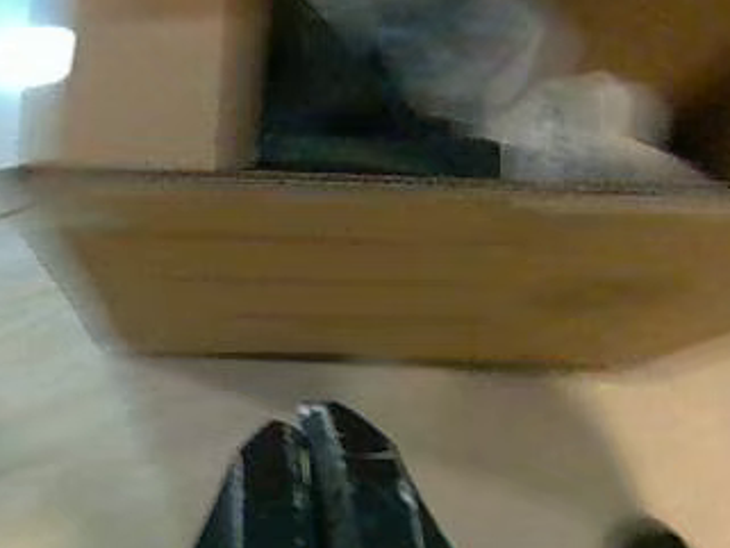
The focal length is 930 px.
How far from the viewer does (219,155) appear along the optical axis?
1.309ft

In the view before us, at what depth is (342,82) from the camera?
1.647 feet

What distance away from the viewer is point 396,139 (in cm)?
50.9

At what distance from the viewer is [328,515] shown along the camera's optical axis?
0.081 metres

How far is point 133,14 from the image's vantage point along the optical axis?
1.339 feet

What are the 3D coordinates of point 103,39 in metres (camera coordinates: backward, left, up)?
(-0.405, 0.114, 0.102)

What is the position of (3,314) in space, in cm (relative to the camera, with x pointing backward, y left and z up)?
(-67.6, 27.3, -3.0)

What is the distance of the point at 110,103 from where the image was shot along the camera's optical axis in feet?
1.306

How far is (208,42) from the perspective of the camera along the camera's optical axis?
16.10 inches

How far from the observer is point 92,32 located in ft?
1.328

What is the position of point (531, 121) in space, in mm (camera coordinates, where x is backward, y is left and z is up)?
(-560, -94, 86)

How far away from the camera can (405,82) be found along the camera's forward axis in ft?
1.764

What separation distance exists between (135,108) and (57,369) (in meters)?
0.331
